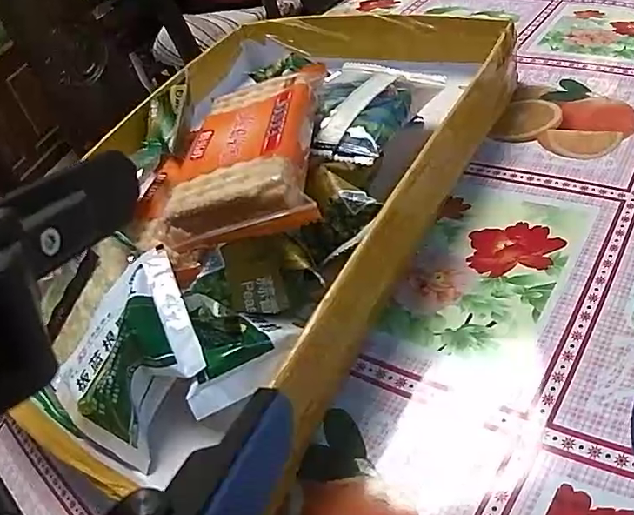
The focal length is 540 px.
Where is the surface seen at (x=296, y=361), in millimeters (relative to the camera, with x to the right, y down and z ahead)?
(-7, 31, 159)

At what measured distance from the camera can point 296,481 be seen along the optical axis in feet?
0.57

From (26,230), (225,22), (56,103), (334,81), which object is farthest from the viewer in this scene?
(225,22)

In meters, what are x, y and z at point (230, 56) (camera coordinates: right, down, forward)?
(-0.072, -0.152, 0.391)

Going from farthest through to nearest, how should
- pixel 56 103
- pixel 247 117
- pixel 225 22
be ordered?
pixel 225 22 → pixel 56 103 → pixel 247 117

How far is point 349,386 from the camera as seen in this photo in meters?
0.19

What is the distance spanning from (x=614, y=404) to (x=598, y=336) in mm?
28

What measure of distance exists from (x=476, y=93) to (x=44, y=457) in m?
0.27

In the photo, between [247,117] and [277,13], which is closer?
[247,117]

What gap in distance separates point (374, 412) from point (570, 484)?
7.1 centimetres

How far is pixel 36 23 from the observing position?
1.836 feet

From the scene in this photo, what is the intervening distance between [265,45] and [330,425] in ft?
1.01

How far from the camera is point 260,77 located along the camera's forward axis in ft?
1.09

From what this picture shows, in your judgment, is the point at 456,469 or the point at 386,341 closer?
the point at 456,469

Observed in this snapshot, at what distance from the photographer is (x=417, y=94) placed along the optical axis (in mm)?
258

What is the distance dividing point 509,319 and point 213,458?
5.17 inches

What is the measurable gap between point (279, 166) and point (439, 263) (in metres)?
0.08

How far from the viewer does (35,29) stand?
0.56 meters

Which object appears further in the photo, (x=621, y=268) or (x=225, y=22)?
(x=225, y=22)

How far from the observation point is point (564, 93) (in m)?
0.28

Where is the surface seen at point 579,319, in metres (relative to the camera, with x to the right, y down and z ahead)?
(0.092, 0.023, 0.173)

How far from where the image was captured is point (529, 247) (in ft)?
0.68

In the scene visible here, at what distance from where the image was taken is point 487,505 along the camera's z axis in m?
0.14
